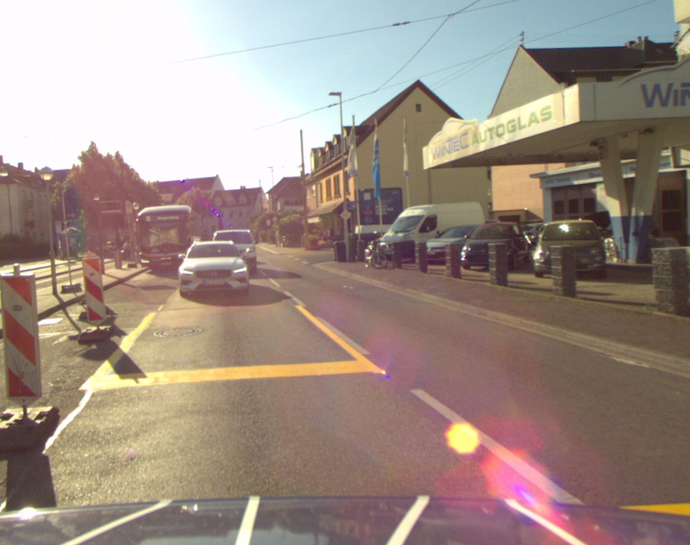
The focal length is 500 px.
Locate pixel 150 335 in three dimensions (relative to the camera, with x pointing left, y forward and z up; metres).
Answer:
(3.47, 8.30, -1.10)

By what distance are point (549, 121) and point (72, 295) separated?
1325 centimetres

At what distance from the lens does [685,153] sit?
20722 millimetres

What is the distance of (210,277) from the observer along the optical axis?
12336mm

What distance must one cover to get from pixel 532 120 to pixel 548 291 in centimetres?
407

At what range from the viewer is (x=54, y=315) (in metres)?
10.6

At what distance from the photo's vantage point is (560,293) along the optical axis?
10.6 meters

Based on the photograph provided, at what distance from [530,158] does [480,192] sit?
931 inches

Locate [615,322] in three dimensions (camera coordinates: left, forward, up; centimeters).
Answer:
(-412, 893, -75)

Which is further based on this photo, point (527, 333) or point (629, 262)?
point (629, 262)

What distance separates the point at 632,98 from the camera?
37.8 ft

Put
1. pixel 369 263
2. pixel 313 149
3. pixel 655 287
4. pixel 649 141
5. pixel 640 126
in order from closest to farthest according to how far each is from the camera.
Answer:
1. pixel 655 287
2. pixel 640 126
3. pixel 649 141
4. pixel 369 263
5. pixel 313 149

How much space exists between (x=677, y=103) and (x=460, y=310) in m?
6.39

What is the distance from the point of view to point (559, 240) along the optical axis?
1596 centimetres

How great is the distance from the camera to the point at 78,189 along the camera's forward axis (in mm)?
58298

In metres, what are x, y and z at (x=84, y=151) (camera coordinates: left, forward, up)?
(34.45, 59.78, 15.92)

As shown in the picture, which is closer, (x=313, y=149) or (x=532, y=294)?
(x=532, y=294)

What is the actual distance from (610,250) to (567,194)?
12.8 m

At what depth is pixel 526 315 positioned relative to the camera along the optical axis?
9.92 m

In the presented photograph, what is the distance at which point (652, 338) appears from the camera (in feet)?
25.7

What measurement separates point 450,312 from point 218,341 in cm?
516

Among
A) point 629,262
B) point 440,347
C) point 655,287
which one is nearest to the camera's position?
point 440,347

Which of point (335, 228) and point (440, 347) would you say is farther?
point (335, 228)
